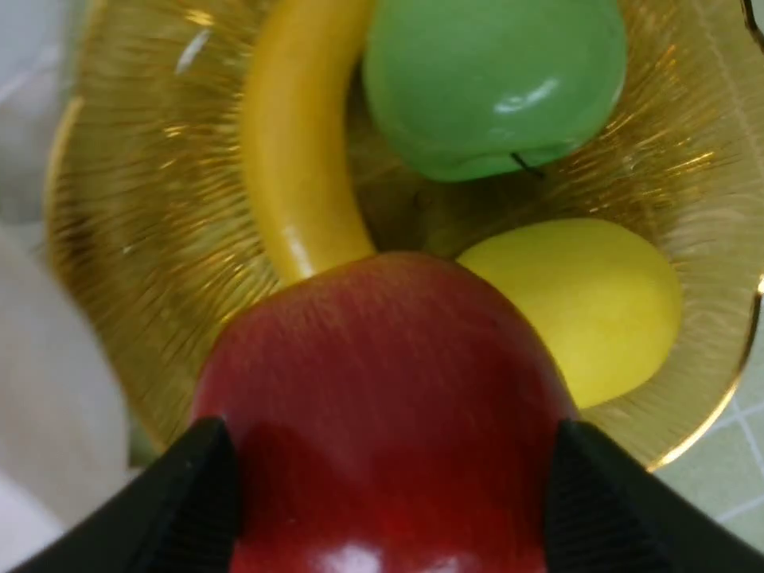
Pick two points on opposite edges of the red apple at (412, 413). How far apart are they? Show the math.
Physical size: about 6.7 cm
Opposite edges: (195, 413), (574, 413)
Size in the image = 574 - 195 = 379 px
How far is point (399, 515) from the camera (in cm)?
10.5
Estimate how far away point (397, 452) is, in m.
0.11
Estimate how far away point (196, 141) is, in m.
0.24
